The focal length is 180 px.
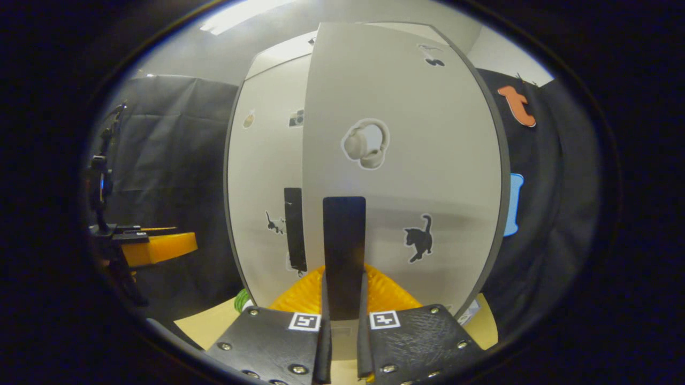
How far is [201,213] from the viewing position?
499 mm

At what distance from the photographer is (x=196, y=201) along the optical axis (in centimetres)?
47.7

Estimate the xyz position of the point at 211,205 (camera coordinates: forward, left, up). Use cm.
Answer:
(54.2, 53.5, -3.9)

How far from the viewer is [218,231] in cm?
55.5

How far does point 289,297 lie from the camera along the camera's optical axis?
0.09 meters

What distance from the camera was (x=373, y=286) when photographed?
105mm

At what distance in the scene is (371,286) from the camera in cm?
10.5

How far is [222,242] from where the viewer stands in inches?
22.08

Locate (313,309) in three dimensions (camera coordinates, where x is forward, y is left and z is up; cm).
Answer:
(7.8, 1.7, -7.3)

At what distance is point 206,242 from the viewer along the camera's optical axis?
1.648 ft

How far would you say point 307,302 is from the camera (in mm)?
85

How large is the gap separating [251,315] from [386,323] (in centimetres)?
6.7

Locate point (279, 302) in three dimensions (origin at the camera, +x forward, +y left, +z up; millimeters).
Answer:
(82, 40, -74)
